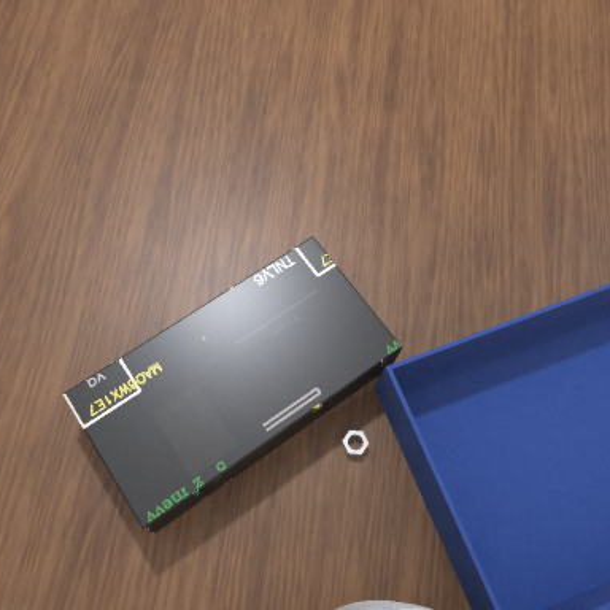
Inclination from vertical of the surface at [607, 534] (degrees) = 90
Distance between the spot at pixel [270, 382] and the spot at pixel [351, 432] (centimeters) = 4.5
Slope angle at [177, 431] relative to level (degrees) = 0
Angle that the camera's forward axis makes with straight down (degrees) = 22
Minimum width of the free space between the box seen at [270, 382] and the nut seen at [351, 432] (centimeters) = 1.2
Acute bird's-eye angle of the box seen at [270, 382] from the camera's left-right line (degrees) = 36
